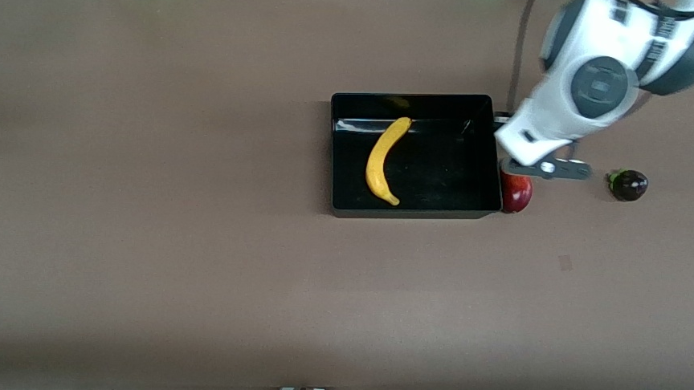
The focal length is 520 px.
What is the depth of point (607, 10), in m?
0.612
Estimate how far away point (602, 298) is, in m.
1.026
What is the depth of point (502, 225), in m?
1.069
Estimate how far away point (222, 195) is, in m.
1.094
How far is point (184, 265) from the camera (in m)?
1.046
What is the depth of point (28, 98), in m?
1.166
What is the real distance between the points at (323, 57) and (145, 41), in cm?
41.1
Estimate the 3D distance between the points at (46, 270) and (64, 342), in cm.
14.6
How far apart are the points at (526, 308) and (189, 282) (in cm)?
66.0
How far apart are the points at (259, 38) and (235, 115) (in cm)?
19.8
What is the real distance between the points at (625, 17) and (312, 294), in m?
0.698
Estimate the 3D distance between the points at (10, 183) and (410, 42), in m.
0.928
